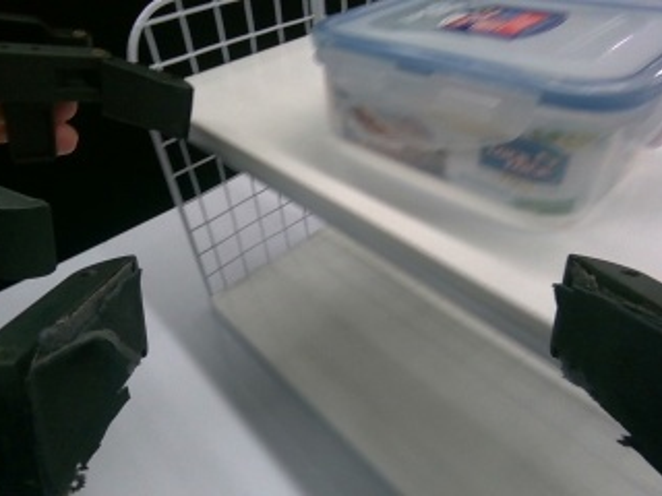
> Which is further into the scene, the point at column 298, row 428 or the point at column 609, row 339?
The point at column 298, row 428.
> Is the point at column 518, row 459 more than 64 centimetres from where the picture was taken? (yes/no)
No.
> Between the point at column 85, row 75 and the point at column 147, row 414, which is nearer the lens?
The point at column 85, row 75.
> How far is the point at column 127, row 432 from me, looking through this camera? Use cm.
32.3 centimetres.
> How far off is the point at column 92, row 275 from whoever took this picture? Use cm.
8.0 centimetres.
